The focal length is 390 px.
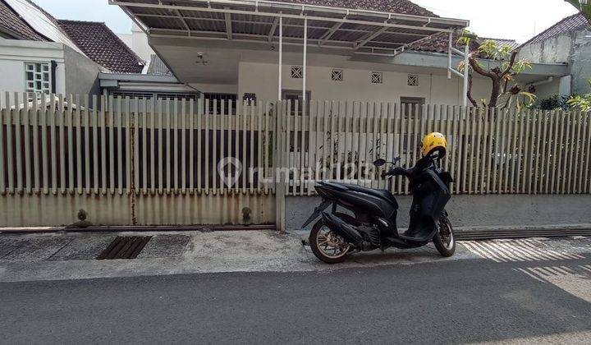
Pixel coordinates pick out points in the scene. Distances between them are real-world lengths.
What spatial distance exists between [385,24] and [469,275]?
4482mm

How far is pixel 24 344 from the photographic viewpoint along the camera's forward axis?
286cm

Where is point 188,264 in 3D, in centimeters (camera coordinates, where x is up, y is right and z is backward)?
(-110, -129, -473)

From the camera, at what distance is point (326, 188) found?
15.8 feet

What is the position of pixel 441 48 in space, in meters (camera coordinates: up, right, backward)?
(3.13, 3.67, -9.92)

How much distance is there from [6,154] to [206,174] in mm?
2855

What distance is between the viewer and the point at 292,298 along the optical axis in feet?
12.4

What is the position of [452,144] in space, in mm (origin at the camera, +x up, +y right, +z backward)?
(464, 2655, -6656)

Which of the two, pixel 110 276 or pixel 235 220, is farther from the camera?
pixel 235 220

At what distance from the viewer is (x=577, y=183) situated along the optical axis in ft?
23.2

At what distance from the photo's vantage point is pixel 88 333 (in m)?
3.04

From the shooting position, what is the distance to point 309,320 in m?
3.29

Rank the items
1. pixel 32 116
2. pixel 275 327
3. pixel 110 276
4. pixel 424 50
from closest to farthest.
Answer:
pixel 275 327
pixel 110 276
pixel 32 116
pixel 424 50

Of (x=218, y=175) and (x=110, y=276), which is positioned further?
(x=218, y=175)

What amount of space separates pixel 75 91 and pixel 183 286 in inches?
348

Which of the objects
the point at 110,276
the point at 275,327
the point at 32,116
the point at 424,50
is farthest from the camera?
the point at 424,50

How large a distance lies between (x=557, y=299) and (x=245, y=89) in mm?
7687

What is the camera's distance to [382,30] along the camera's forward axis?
24.4 ft

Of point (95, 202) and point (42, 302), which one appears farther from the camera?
point (95, 202)

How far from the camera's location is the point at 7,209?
581cm

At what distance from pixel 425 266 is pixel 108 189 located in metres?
4.66

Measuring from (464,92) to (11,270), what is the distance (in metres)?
7.47

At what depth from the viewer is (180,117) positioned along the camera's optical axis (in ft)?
20.0
